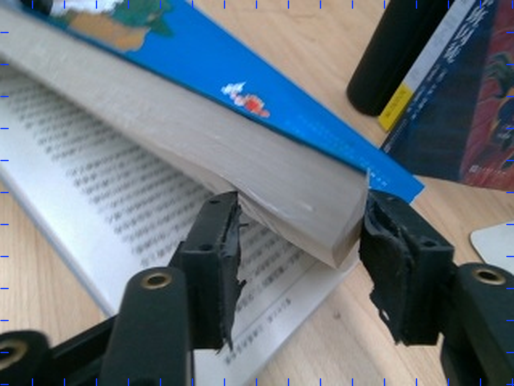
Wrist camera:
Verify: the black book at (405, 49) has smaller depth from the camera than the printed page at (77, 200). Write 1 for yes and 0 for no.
0

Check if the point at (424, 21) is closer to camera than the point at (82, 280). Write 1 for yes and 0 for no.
0

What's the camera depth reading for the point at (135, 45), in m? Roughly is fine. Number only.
0.22

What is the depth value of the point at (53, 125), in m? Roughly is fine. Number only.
0.20

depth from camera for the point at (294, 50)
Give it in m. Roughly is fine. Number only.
0.32

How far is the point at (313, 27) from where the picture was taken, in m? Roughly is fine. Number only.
0.36

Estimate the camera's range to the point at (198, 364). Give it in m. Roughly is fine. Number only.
0.15

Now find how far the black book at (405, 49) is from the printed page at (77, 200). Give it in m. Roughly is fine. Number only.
0.23

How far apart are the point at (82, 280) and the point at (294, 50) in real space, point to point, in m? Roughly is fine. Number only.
0.26

